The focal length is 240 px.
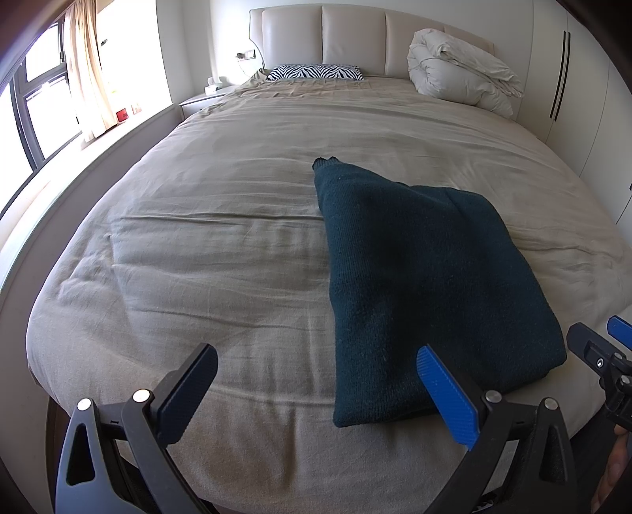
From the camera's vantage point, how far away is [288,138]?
0.43 metres

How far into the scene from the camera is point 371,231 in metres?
0.16

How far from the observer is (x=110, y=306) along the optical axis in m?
0.20

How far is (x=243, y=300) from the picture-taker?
204 millimetres

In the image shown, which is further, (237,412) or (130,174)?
(130,174)

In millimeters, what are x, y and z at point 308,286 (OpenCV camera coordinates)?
(-6, 11, 212)

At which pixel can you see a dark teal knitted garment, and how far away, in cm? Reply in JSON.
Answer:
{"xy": [427, 285], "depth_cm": 13.9}

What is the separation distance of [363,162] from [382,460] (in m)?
0.39

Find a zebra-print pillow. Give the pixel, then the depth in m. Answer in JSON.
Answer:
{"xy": [316, 72], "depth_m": 1.123}

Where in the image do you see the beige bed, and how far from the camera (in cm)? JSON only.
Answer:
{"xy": [205, 253], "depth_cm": 23.7}

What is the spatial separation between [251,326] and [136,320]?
0.12m

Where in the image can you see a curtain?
[85,71]

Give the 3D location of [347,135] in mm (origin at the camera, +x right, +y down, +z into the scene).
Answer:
(67, -285, 438)

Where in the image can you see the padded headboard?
(355, 31)

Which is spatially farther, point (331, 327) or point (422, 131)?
point (422, 131)

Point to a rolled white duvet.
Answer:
(462, 75)

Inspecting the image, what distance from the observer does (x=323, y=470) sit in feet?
0.40

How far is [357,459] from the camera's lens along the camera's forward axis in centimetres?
12.7

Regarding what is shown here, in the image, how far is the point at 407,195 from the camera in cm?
18.5

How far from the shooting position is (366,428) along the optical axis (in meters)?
0.14

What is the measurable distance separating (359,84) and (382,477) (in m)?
1.48

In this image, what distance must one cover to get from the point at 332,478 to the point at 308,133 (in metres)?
0.54

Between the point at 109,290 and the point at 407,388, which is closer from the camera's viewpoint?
the point at 407,388
